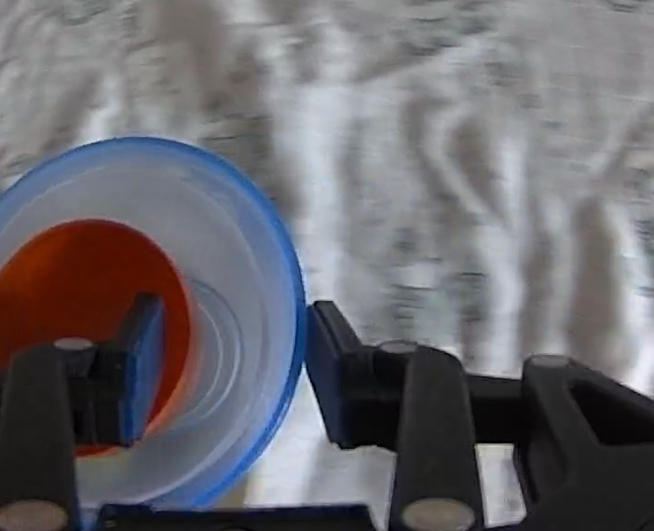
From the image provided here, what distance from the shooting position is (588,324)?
0.24 meters

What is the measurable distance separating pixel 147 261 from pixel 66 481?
0.315ft

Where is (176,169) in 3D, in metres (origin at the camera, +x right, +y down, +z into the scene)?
(-0.035, -0.022, 0.159)

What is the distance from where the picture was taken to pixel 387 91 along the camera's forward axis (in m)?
0.28

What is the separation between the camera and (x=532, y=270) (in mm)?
247

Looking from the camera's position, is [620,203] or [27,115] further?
[27,115]

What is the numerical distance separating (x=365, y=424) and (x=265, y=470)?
5.55 inches

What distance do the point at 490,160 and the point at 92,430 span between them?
20.2 centimetres

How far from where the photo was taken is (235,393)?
14.6 centimetres

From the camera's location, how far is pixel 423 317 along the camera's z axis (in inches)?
9.78

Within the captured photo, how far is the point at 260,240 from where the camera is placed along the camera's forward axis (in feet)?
0.50

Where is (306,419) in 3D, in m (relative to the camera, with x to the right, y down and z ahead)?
(-0.006, 0.055, 0.242)

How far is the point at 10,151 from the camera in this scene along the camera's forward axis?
1.015 ft

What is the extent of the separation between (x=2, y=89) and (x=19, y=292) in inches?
8.47

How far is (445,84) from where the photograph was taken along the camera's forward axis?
280 mm

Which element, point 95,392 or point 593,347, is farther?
point 593,347

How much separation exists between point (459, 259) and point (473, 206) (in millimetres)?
22

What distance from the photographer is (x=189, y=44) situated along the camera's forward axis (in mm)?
310

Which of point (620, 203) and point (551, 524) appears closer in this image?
point (551, 524)

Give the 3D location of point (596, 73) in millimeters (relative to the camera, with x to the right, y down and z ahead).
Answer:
(117, -77, 272)

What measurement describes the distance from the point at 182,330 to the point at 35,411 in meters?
0.07

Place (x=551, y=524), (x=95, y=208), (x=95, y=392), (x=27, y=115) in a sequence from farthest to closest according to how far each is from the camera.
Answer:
(x=27, y=115)
(x=95, y=208)
(x=95, y=392)
(x=551, y=524)

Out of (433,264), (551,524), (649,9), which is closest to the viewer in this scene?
(551,524)
